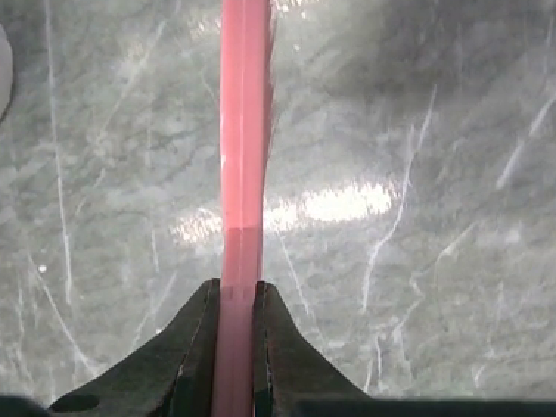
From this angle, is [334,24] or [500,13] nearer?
[500,13]

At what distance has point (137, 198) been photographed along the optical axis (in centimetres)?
36.9

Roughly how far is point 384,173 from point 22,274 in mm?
294

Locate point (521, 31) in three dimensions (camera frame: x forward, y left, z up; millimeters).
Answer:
(257, -106, 77)

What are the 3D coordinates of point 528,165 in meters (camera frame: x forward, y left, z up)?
(0.274, -0.117, 0.020)

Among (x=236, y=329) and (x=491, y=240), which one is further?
(x=491, y=240)

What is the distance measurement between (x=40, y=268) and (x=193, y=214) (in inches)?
5.93

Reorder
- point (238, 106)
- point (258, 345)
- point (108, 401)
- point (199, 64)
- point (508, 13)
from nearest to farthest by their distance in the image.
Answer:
1. point (108, 401)
2. point (258, 345)
3. point (238, 106)
4. point (508, 13)
5. point (199, 64)

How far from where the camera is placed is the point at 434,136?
0.286 metres

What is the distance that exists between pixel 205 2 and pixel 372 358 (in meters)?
0.221

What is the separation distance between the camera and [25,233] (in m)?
0.421

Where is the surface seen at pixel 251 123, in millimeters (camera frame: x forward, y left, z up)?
(127, 6, 19)

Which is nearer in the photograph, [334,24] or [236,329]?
[236,329]

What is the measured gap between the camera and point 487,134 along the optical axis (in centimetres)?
27.6

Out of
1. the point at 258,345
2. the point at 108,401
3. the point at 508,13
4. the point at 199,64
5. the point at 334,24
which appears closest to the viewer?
the point at 108,401

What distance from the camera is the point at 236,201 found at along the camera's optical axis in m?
0.131

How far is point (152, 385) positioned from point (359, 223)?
0.804 ft

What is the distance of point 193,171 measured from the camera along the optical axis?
1.135 ft

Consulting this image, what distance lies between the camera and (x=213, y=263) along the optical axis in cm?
36.3

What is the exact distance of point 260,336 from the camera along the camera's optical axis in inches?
4.05

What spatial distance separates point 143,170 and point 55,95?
7.7 centimetres

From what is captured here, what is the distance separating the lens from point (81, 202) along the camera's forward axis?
0.389 metres

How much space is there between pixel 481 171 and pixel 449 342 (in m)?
0.098
